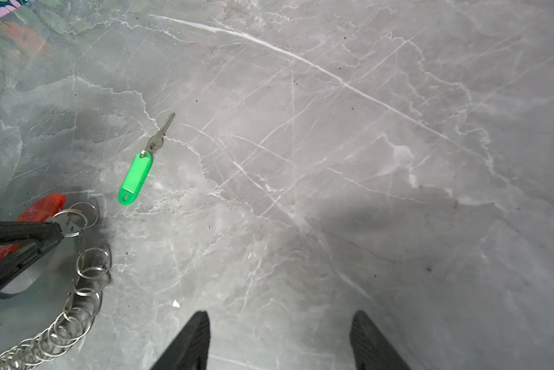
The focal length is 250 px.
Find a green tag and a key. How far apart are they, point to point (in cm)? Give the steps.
Green tag: pixel (129, 191), depth ≈ 22.2 cm
Key: pixel (154, 144), depth ≈ 23.1 cm
Gap across the image ≈ 4.4 cm
Depth gap = 23.1 − 22.2 = 0.9 cm
Total distance = √(gap across the image² + depth gap²) = √(4.4² + 0.9²) = 4.5 cm
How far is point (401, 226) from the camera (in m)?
0.141
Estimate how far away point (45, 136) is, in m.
0.306
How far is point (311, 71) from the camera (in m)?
0.196
